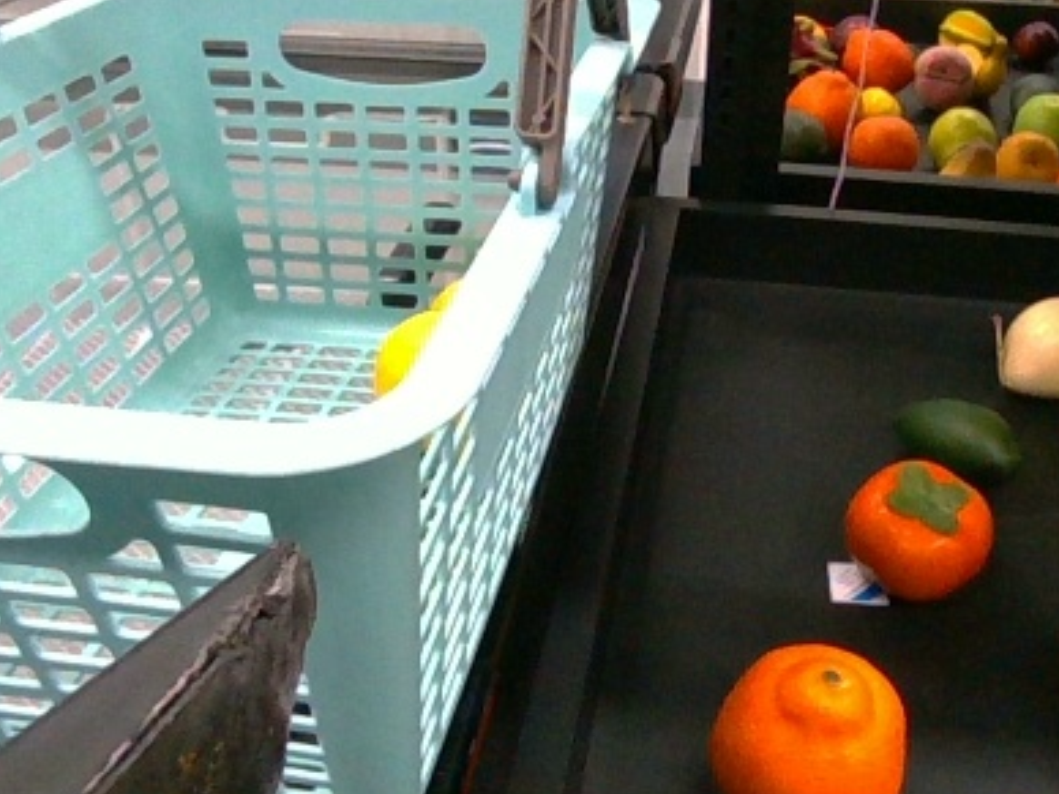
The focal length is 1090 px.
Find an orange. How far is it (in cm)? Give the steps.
Position in the image: (809, 727)
Opposite edges: (711, 748), (904, 748)
Apparent size = 904 - 711 = 193 px
Actual size: about 8.9 cm
Depth = focal length * actual size / apparent size = 1090 * 8.9 / 193 = 50.3 cm
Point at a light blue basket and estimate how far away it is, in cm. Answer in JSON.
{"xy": [99, 249], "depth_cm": 50.4}
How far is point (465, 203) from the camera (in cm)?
56.4
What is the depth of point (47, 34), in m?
0.474
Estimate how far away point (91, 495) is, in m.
0.236
